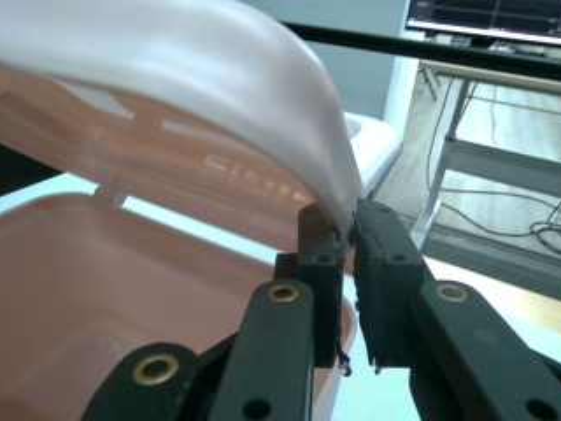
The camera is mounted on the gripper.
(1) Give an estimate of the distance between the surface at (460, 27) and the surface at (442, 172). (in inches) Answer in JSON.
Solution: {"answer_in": 22.8}
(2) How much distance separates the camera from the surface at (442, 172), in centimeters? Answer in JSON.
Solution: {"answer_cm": 161.3}
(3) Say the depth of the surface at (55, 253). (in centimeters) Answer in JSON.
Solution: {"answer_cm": 27.2}
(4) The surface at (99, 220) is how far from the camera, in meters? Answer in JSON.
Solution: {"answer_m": 0.272}
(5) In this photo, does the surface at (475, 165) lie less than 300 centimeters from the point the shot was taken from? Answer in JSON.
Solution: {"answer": true}
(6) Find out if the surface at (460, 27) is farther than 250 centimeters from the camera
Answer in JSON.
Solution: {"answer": false}
